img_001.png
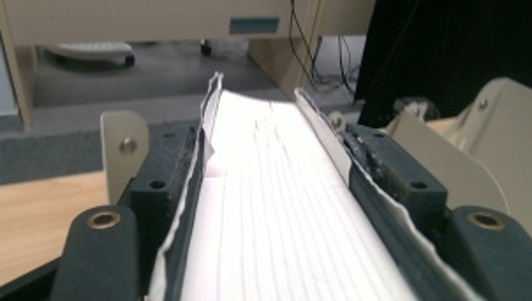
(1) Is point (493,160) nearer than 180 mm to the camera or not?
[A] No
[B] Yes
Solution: [A] No
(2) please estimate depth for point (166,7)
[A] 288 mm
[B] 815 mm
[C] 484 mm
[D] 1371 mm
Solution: [D] 1371 mm
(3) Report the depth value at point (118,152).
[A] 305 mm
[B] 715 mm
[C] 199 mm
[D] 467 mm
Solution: [C] 199 mm
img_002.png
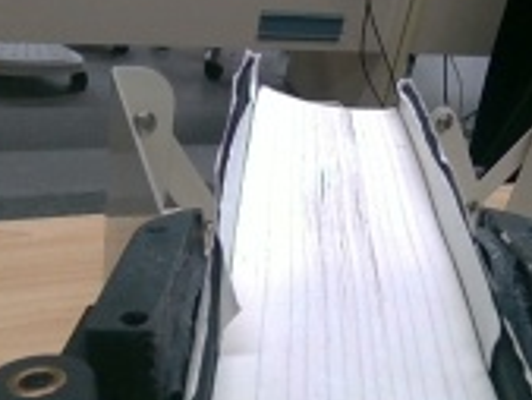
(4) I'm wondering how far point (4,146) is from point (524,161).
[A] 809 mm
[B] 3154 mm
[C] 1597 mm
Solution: [C] 1597 mm
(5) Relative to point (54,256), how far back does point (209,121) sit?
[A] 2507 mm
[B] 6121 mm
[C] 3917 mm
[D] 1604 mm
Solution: [D] 1604 mm
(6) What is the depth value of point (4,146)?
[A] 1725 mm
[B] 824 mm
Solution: [A] 1725 mm
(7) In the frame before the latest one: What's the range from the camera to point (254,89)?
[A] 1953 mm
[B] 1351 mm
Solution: [A] 1953 mm
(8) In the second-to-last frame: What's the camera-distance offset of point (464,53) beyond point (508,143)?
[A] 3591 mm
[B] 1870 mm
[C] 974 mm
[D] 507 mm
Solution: [C] 974 mm
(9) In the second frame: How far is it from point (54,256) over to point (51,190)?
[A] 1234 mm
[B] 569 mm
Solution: [A] 1234 mm
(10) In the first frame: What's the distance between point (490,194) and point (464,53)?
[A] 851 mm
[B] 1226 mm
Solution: [B] 1226 mm
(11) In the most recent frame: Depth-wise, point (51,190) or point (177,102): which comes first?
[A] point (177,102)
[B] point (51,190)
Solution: [B] point (51,190)
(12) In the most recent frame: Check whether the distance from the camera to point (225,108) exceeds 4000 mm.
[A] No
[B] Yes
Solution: [A] No
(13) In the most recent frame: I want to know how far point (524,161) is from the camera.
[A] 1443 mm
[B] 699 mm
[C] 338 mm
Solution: [C] 338 mm
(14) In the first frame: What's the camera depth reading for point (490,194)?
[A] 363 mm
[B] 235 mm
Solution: [B] 235 mm
